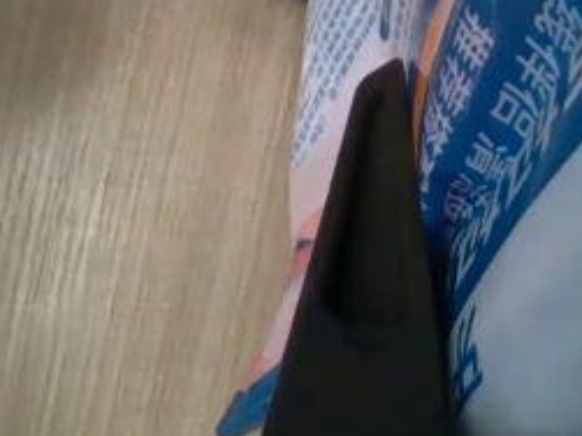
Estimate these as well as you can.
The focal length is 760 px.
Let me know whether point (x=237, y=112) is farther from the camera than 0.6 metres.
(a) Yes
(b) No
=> (b) No
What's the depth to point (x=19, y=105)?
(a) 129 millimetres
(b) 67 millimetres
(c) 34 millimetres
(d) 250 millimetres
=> (d) 250 millimetres
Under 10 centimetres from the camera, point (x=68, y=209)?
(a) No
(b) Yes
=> (a) No
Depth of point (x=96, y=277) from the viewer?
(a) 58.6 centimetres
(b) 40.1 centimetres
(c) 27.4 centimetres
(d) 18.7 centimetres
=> (c) 27.4 centimetres
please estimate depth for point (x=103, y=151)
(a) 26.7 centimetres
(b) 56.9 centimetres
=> (a) 26.7 centimetres
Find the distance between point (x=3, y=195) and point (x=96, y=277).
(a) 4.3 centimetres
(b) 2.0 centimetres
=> (a) 4.3 centimetres
